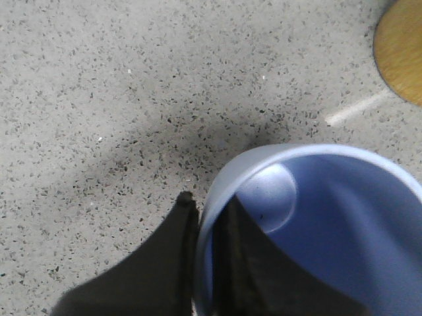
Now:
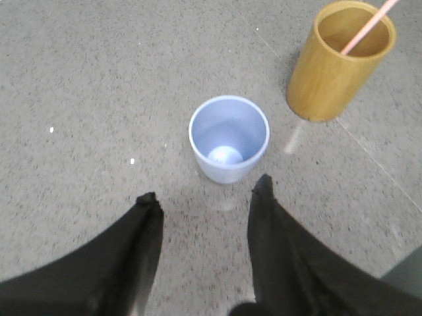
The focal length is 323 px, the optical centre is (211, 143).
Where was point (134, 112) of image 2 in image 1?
[58, 84]
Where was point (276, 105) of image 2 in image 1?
[354, 71]
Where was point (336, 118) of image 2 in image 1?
out of view
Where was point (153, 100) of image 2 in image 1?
[98, 55]
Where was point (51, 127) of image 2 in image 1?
out of view
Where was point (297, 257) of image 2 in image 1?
on the gripper
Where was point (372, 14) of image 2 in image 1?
out of view
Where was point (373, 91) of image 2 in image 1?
out of view
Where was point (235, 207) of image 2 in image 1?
hidden
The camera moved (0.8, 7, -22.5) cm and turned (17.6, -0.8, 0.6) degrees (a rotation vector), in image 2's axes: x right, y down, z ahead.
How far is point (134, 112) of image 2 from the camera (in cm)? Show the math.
In image 1: (58, 84)
Lens distortion: small
With the camera's turn undone = (58, 84) rotated by (-17.6, 0.8, -0.6) degrees = (65, 186)
Parallax in y = 186 − 112 = 74 px
Pixels from centre = 186 − 143 = 43 px
Depth = (focal length × move down − pixels from centre × move ahead) ÷ parallax = (323 × 7 − 43 × (-22.5)) ÷ 74 = (2261 − (-967.5)) ÷ 74 = 3228.5 ÷ 74 = 43.6 cm
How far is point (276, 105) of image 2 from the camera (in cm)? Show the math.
In image 1: (354, 71)
Lens distortion: small
With the camera's turn undone = (354, 71) rotated by (-17.6, 0.8, -0.6) degrees = (356, 170)
Parallax in x = 356 − 276 = 80 px
Pixels from centre = 356 − 211 = 145 px
Depth = (focal length × move right − pixels from centre × move ahead) ÷ parallax = (323 × 0.8 − 145 × (-22.5)) ÷ 80 = (258.4 − (-3262.5)) ÷ 80 = 3520.9 ÷ 80 = 44.0 cm
